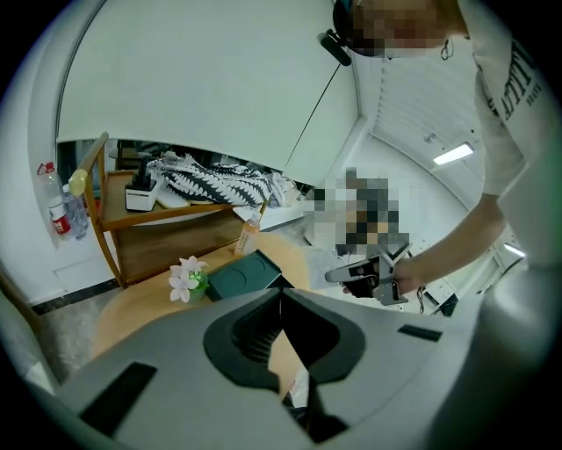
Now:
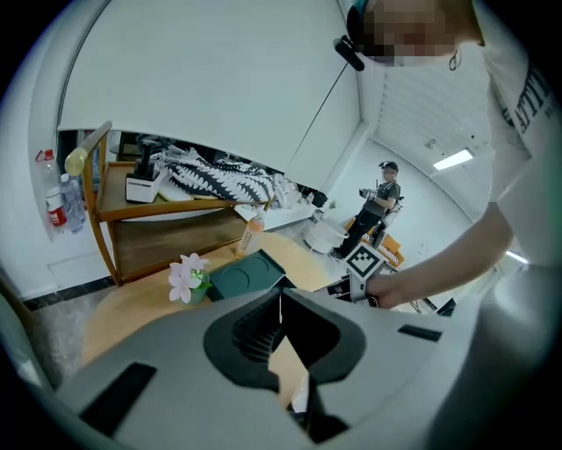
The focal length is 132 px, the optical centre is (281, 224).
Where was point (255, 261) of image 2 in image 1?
[252, 261]
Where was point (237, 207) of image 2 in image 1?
[235, 208]
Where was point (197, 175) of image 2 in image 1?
[192, 182]
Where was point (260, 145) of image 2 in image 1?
[256, 145]
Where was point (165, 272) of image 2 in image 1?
[166, 274]
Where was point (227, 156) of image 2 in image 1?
[224, 157]
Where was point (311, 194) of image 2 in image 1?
[310, 191]
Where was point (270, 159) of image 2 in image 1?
[267, 159]
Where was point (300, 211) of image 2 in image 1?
[300, 208]
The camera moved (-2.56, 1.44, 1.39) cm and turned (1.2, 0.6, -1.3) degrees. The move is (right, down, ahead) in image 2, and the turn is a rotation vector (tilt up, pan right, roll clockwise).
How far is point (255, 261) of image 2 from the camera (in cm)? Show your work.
In image 1: (252, 261)
Lens distortion: small
With the camera's turn undone = (252, 261) rotated by (-1.2, -0.6, 1.3) degrees = (249, 263)
Disparity in x = 249 − 255 = -6 px, too small to triangulate
Depth by eye ≈ 46.7 cm
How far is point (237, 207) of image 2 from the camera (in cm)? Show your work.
In image 1: (235, 208)
Lens distortion: small
With the camera's turn undone = (235, 208) rotated by (-1.2, -0.6, 1.3) degrees = (234, 210)
Disparity in x = 234 − 237 = -3 px, too small to triangulate
Depth by eye ≈ 103.8 cm
